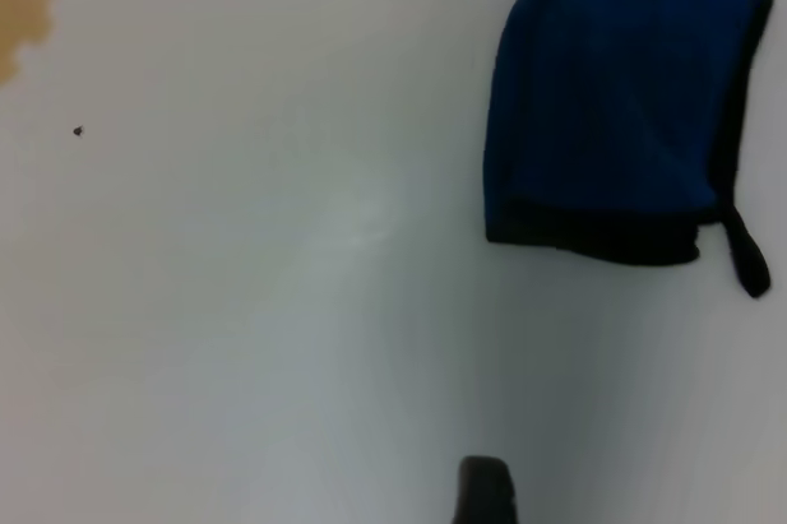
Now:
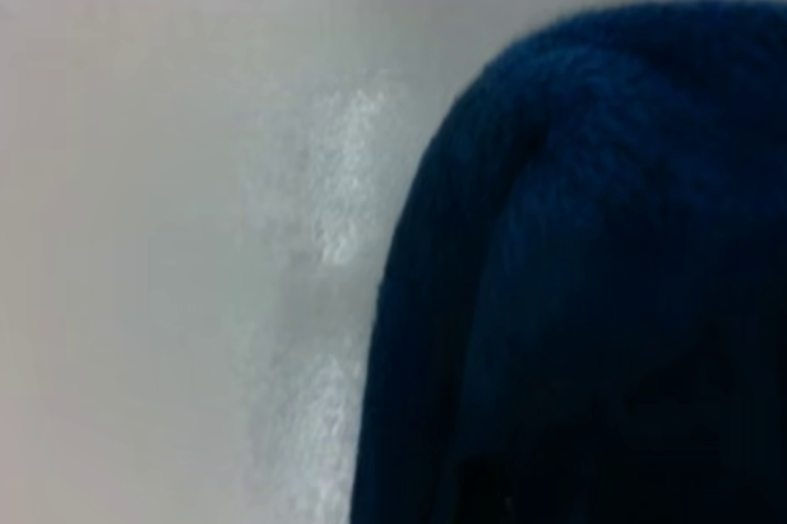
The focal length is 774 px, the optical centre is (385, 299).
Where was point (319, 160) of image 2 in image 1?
[464, 35]
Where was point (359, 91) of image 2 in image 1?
[480, 9]
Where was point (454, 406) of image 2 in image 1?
[518, 124]
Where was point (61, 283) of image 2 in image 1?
[362, 82]
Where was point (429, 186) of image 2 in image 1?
[507, 41]
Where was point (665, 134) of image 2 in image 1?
[591, 16]
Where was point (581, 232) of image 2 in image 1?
[564, 52]
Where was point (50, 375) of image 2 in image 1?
[353, 121]
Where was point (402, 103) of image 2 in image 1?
[495, 14]
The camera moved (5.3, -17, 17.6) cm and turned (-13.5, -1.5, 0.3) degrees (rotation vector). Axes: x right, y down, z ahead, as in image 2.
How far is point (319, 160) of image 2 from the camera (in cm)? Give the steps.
Same point in image 1: (464, 35)
Lens distortion: small
Without the rotation = (464, 35) rotated by (13.5, 1.5, -0.3) degrees = (493, -193)
Parallax in y = -193 - 160 = -353 px
Pixels from centre = -193 - 299 = -492 px
Depth = (focal length * move down - pixels from centre * move ahead) / parallax = (774 * (-17) - (-492) * 17.6) / (-353) = (-13158 - (-8659.2)) / (-353) = -4498.8 / (-353) = 12.7 cm
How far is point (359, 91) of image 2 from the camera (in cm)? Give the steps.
Same point in image 1: (480, 9)
Lens distortion: small
Without the rotation = (480, 9) rotated by (13.5, 1.5, -0.3) degrees = (512, -226)
Parallax in y = -226 - 91 = -317 px
Pixels from centre = -226 - 299 = -525 px
Depth = (focal length * move down - pixels from centre * move ahead) / parallax = (774 * (-17) - (-525) * 17.6) / (-317) = (-13158 - (-9240)) / (-317) = -3918 / (-317) = 12.4 cm
